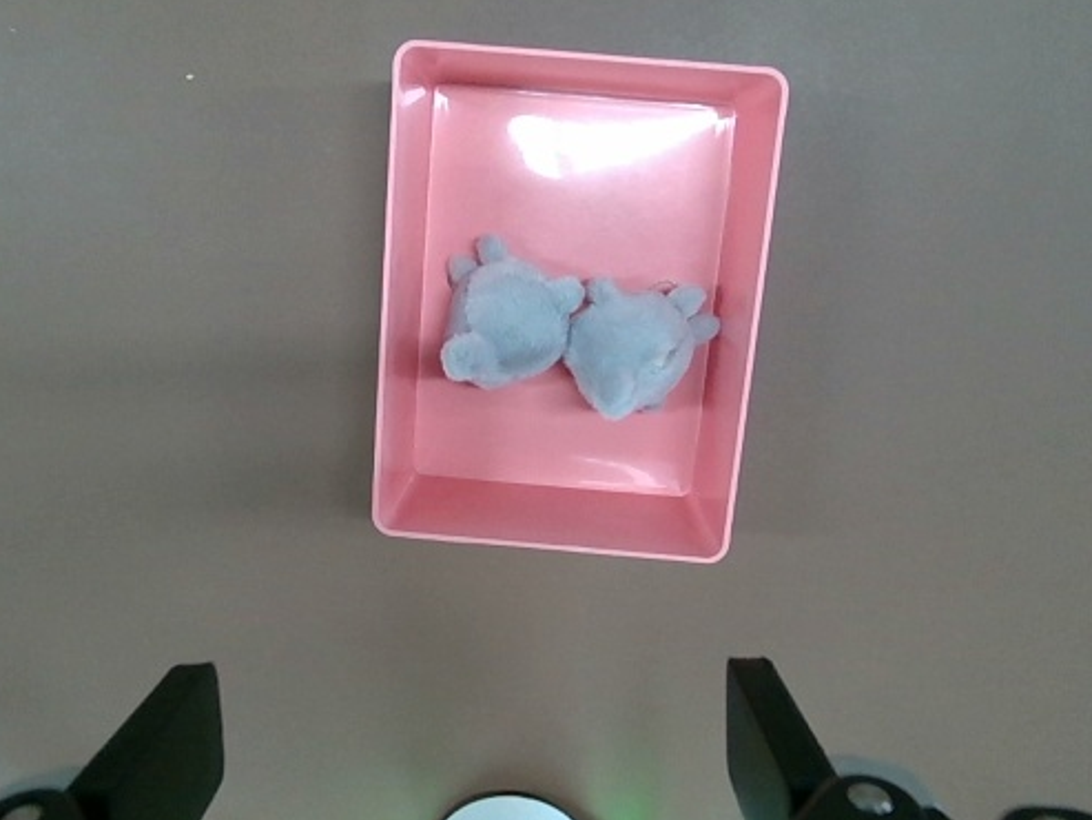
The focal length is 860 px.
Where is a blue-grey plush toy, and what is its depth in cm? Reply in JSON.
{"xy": [508, 331], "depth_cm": 58.3}
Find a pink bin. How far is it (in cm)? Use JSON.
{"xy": [621, 169], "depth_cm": 62.6}
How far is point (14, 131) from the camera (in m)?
0.63
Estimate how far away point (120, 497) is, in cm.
68.7
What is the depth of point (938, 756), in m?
0.71
